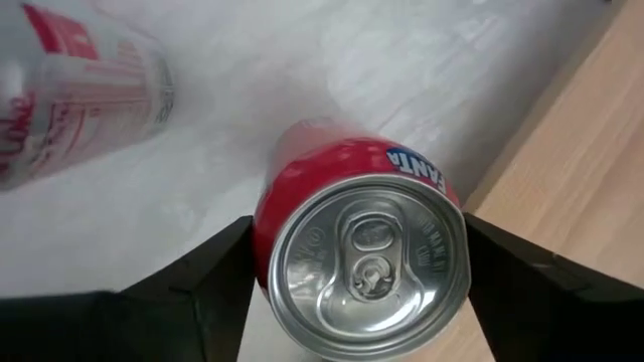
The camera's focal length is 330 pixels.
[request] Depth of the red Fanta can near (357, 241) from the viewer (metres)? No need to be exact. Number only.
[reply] 0.09
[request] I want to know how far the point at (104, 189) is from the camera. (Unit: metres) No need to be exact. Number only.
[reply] 0.19
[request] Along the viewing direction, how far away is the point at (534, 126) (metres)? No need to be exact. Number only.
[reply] 0.18
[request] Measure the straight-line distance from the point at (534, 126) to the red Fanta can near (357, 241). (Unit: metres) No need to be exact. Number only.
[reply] 0.14
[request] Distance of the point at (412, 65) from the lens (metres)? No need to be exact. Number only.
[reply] 0.20
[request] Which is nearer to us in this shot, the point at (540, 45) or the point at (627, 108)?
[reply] point at (627, 108)
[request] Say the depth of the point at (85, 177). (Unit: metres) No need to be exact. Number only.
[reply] 0.18
